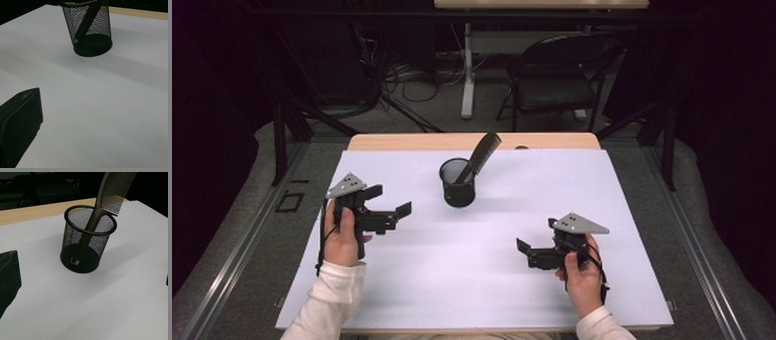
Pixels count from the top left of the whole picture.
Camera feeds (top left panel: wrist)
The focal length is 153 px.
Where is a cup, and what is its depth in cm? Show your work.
Location: (89, 29)
Edges: (68, 30), (110, 26)
Apparent size = sqrt((110 - 68)^2 + (30 - 26)^2) = 42 px
True size ≈ 7.7 cm
Depth = focal length * true size / apparent size = 153 * 7.7 / 42 = 28.1 cm
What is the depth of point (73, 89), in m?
0.241
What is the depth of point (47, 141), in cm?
18.3
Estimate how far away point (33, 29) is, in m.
0.431
